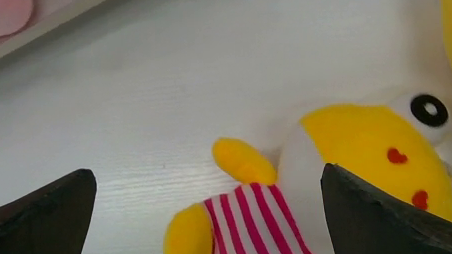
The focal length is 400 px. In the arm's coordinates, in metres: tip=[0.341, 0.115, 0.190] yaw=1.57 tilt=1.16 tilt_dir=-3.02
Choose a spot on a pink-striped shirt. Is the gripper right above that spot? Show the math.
Pink-striped shirt: pixel (249, 248)
Spot straight below the gripper: (259, 199)
Error right in the picture: about -0.005 m
Error up in the picture: about -0.028 m
Picture right, in the arm's axes = (cos(yaw), sin(yaw)) = (cos(1.57), sin(1.57)) = (0.001, 1.000)
Picture up, in the arm's axes = (-sin(yaw), cos(yaw)) = (-1.000, 0.001)
Move = error right * picture right + error up * picture up = -0.005 * (0.001, 1.000) + (-0.028) * (-1.000, 0.001) = (0.028, -0.005) m
Target = tip + move = (0.341, 0.115) + (0.028, -0.005) = (0.369, 0.110) m
Length of the move = sqrt(0.028^2 + (-0.005)^2) = 0.028 m
Lined up (within 0.02 m)? 0.028 >= 0.02, so no
